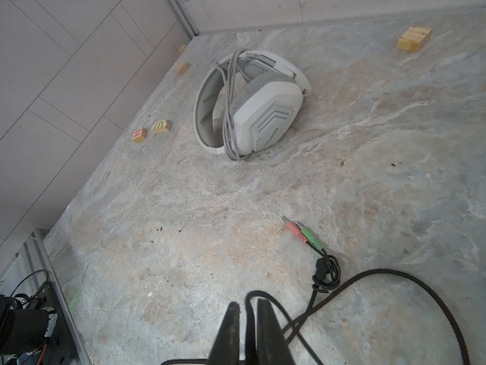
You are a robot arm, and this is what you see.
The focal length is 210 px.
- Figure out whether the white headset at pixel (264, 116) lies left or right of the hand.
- Right
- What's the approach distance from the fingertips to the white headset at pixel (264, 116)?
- 9 inches
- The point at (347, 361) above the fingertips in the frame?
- No
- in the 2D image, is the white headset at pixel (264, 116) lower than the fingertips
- No
